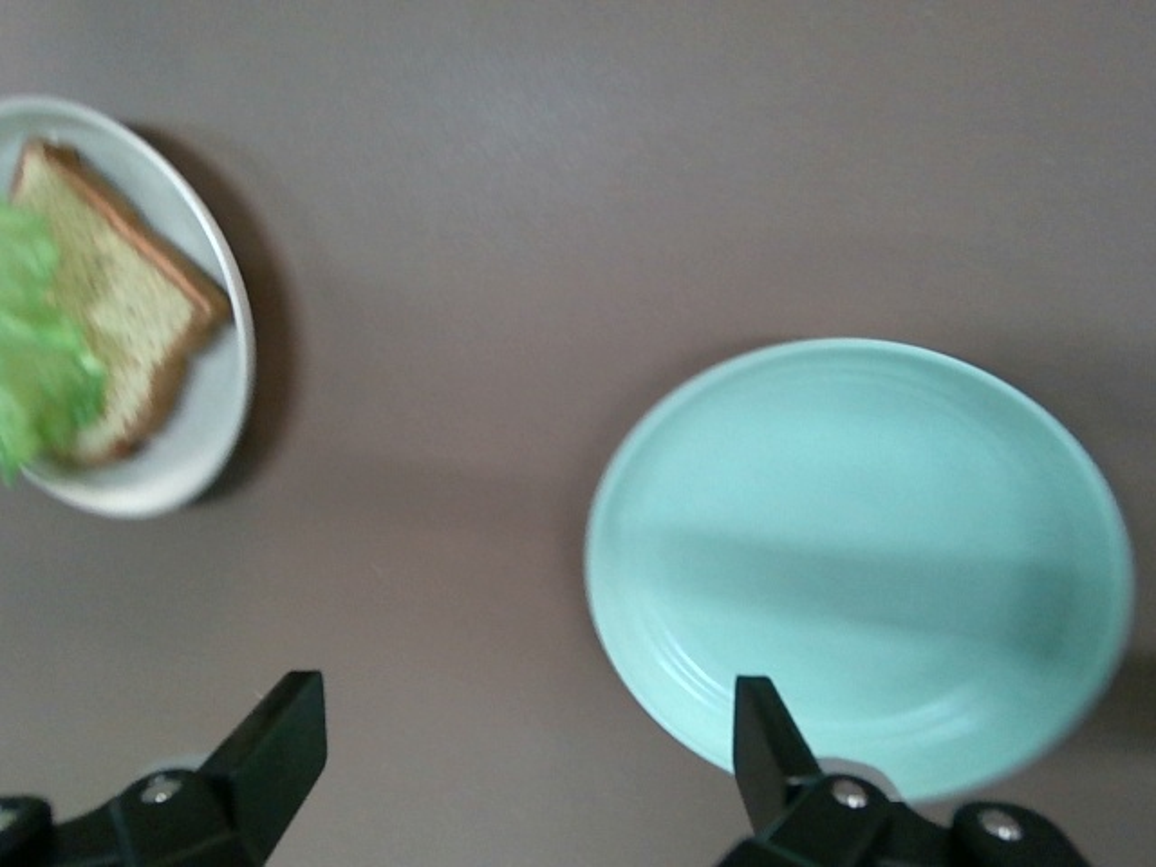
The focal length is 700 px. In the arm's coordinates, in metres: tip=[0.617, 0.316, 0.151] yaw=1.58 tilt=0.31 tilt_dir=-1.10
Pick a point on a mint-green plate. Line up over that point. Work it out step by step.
Mint-green plate: at (857, 522)
Spot straight below the gripper: (644, 498)
Error right in the picture ~ 0.086 m
Error up in the picture ~ -0.009 m
Picture right, in the arm's axes = (cos(yaw), sin(yaw)) = (cos(1.58), sin(1.58)) = (-0.009, 1.000)
Picture up, in the arm's axes = (-sin(yaw), cos(yaw)) = (-1.000, -0.009)
Move = error right * picture right + error up * picture up = 0.086 * (-0.009, 1.000) + (-0.009) * (-1.000, -0.009) = (0.008, 0.086) m
New position = tip + move = (0.617, 0.316) + (0.008, 0.086) = (0.625, 0.402) m
Distance to move = sqrt(0.008**2 + 0.086**2) = 0.086 m
Lined up to begin with (within 0.02 m)? 0.086 >= 0.02, so no
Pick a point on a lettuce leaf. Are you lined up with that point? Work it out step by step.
Lettuce leaf: at (49, 369)
Spot straight below the gripper: (644, 498)
Error right in the picture ~ -0.287 m
Error up in the picture ~ 0.049 m
Picture right, in the arm's axes = (cos(yaw), sin(yaw)) = (cos(1.58), sin(1.58)) = (-0.009, 1.000)
Picture up, in the arm's axes = (-sin(yaw), cos(yaw)) = (-1.000, -0.009)
Move = error right * picture right + error up * picture up = -0.287 * (-0.009, 1.000) + 0.049 * (-1.000, -0.009) = (-0.046, -0.287) m
New position = tip + move = (0.617, 0.316) + (-0.046, -0.287) = (0.571, 0.029) m
Distance to move = sqrt((-0.046)**2 + (-0.287)**2) = 0.291 m
Lined up (within 0.02 m)? 0.291 >= 0.02, so no
